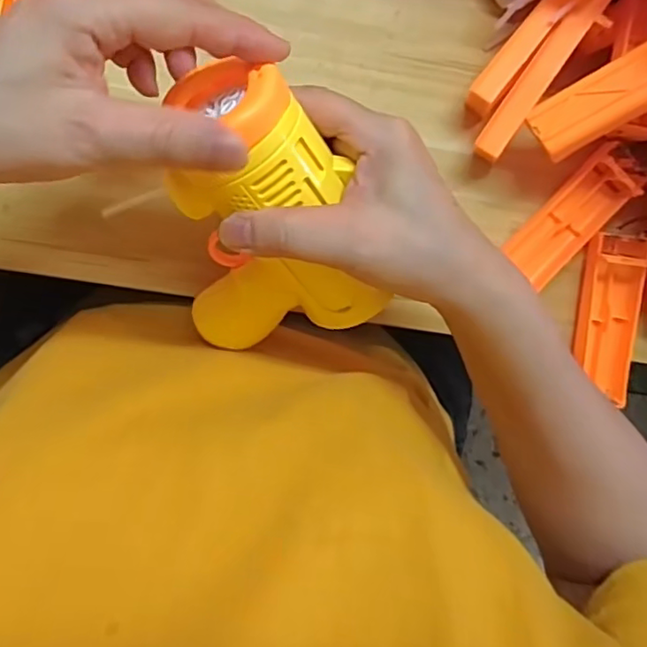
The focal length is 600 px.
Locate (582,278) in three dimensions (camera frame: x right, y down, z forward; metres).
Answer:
(0.163, -0.034, 0.402)

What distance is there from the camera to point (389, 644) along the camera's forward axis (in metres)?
0.21

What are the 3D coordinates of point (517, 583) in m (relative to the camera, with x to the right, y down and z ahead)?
(0.071, 0.093, 0.259)

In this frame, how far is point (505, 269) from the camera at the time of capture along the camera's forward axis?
0.27m

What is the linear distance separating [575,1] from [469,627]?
304 millimetres

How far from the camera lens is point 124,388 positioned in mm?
269

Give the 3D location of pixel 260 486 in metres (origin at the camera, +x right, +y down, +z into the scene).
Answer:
(-0.026, 0.058, 0.243)

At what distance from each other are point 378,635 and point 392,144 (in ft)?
0.58

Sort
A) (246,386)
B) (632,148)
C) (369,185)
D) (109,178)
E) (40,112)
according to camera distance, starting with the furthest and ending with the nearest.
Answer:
(632,148), (109,178), (246,386), (369,185), (40,112)

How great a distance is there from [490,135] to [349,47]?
9.8 cm

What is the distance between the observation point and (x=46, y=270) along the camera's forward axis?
0.32m

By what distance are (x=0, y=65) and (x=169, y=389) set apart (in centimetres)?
15.3

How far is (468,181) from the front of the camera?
0.38 m

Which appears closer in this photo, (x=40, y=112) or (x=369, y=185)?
(x=40, y=112)

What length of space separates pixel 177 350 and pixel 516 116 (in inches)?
9.03

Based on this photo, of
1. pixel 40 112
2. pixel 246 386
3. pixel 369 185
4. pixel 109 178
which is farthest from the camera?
pixel 109 178

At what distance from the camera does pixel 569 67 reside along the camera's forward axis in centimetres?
37.1

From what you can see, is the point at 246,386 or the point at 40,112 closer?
the point at 40,112

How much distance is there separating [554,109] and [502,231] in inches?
3.29

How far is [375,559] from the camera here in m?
0.23

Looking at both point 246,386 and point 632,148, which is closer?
point 246,386

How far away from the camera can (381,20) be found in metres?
0.34

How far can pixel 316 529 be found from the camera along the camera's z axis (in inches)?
9.21
